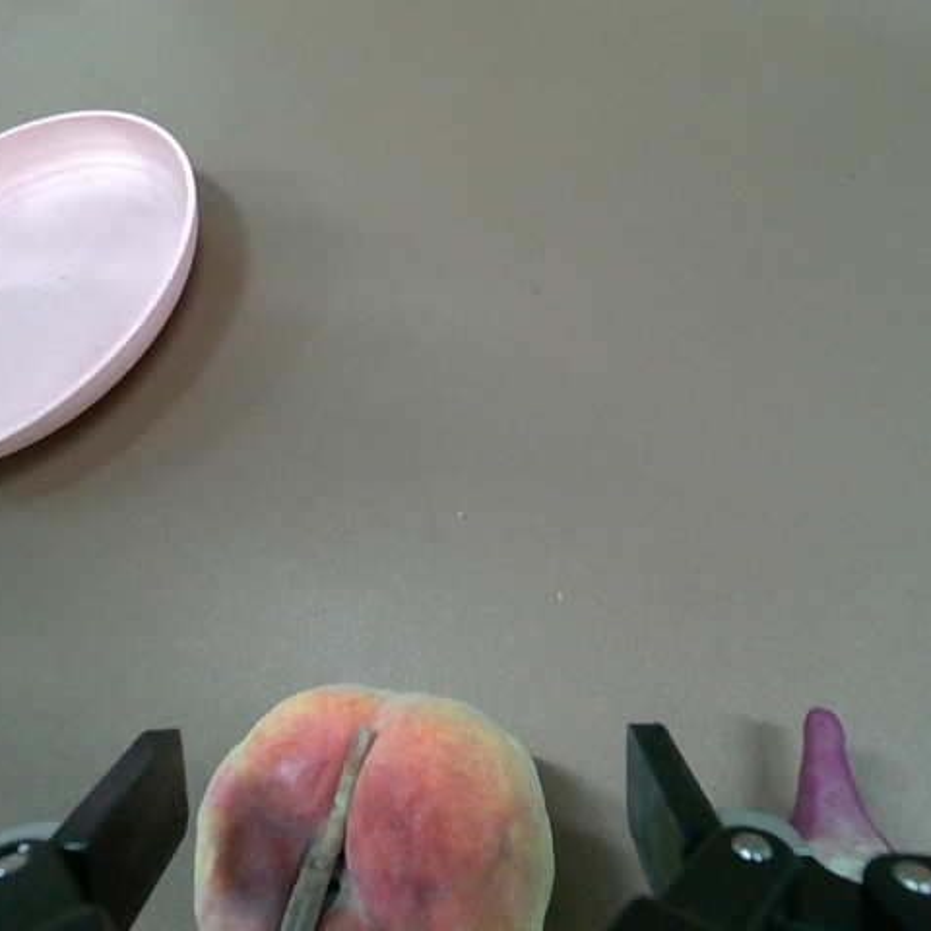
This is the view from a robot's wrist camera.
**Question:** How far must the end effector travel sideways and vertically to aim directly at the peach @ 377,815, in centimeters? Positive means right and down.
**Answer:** [-0.5, +0.9]

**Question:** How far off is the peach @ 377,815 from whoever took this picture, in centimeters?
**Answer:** 15.1

